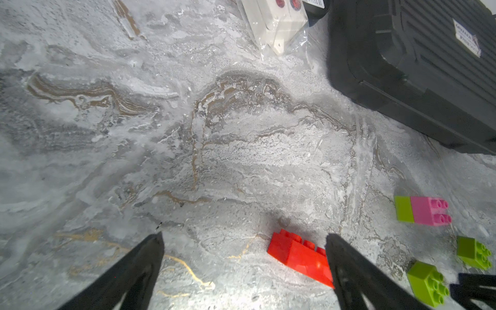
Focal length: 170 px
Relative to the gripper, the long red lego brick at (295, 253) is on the right.
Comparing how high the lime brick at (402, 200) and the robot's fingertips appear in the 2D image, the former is higher.
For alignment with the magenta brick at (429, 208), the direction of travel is right.
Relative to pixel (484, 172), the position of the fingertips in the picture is lower.
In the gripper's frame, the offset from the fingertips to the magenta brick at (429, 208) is 22 centimetres right, 7 centimetres down and 9 centimetres forward.
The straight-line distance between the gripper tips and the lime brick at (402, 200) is 26 centimetres.
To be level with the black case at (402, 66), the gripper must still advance 14 centimetres.
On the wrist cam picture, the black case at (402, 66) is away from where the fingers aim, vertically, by 8 centimetres up.
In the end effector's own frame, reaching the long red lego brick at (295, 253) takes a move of 4 centimetres right, 5 centimetres down and 3 centimetres forward.
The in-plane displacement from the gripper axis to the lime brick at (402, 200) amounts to 22 centimetres right and 8 centimetres down.
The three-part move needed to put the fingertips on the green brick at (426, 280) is 22 centimetres right, 14 centimetres down and 6 centimetres forward.
